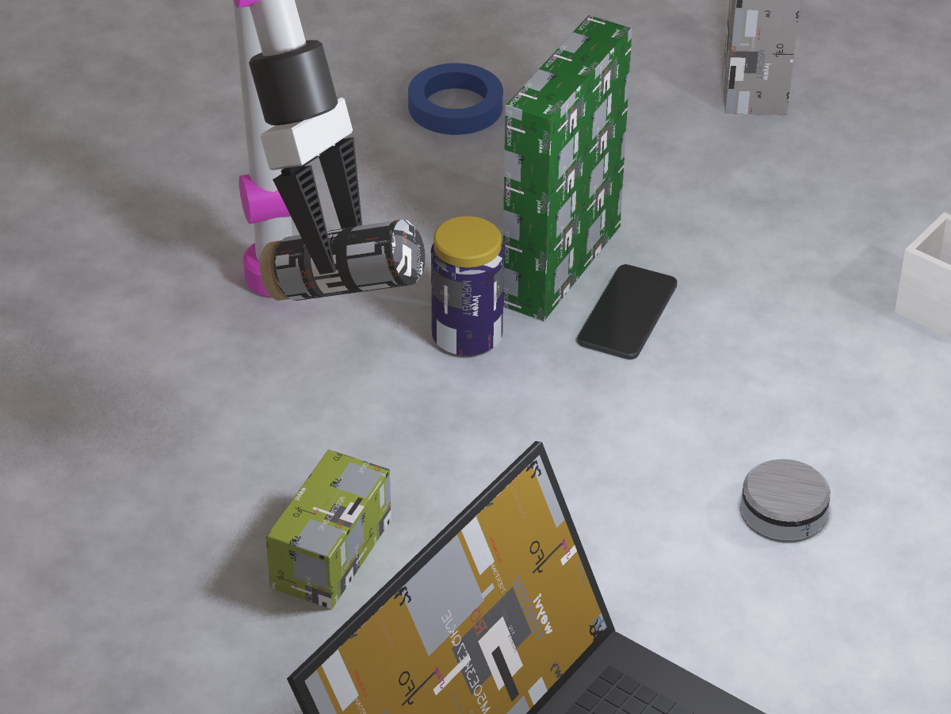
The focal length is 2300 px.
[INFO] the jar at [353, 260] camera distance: 2.1 m
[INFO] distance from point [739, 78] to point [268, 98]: 0.8 m
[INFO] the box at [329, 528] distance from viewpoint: 2.1 m
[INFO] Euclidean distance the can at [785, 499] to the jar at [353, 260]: 0.5 m
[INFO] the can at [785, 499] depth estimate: 2.2 m
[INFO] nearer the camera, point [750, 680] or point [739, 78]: point [750, 680]
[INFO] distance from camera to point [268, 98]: 2.1 m
